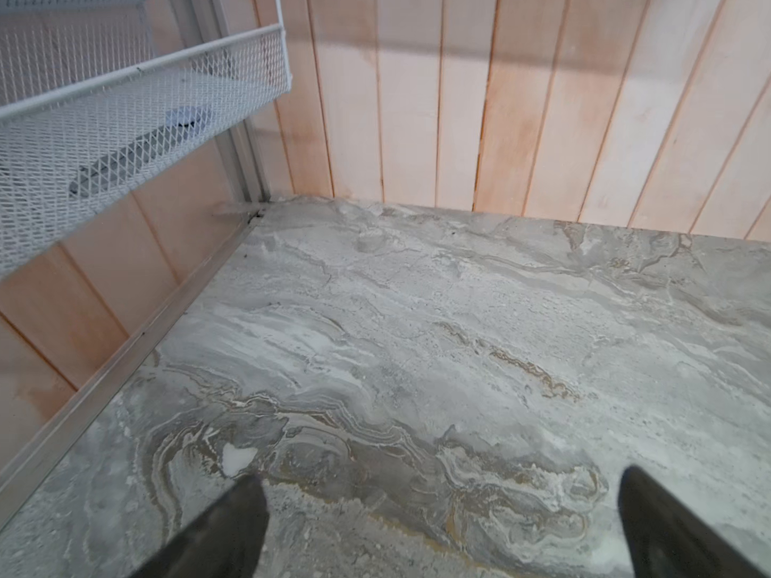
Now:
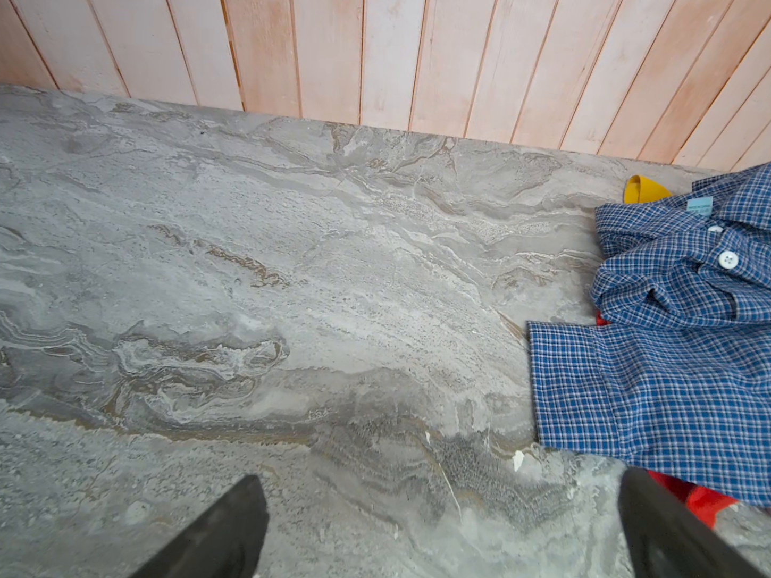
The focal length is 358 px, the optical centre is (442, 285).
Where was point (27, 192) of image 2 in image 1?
[338, 286]
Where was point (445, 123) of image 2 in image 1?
[672, 218]
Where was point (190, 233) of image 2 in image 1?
[470, 332]
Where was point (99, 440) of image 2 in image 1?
[449, 567]
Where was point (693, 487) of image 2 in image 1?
out of view
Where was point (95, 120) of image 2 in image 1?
[371, 223]
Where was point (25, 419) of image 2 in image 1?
[380, 527]
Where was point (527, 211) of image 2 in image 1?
out of view
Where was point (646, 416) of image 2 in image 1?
out of view
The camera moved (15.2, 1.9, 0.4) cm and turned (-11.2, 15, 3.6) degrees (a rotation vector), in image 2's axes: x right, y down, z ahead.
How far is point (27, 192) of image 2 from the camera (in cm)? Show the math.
In image 1: (338, 286)
Lens distortion: small
Without the rotation = (338, 286) rotated by (11.2, -15, -3.6) degrees = (220, 221)
Shift in x = 220 - 27 = 193 px
Pixels from centre = 220 - 442 = -222 px
Depth = (focal length · move right - pixels from centre · move ahead) / shift = (358 · 15.2 - (-222) · 0.4) / 193 = (5441.6 - (-88.8)) / 193 = 5530.4 / 193 = 28.7 cm
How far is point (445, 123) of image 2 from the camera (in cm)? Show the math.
In image 1: (672, 218)
Lens distortion: small, but non-square pixels can throw off triangulation
Depth by eye ≈ 47.7 cm
